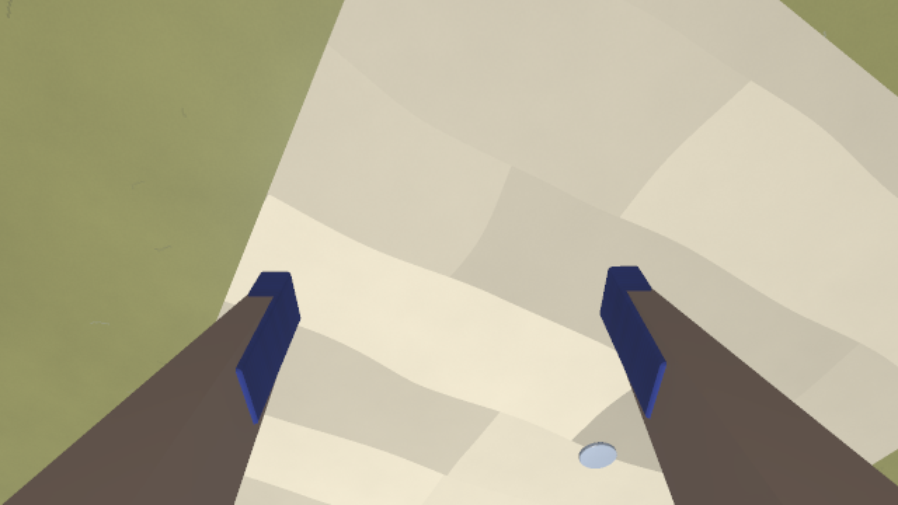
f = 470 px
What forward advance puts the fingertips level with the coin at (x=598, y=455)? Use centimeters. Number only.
3.6
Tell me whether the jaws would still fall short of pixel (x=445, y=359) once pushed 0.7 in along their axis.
yes
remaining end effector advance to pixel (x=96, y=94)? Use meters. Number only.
0.037
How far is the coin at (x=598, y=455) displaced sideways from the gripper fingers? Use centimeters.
7.7 right
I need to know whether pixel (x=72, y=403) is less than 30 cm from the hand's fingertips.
yes
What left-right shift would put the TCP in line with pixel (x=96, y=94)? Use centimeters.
11.1 left
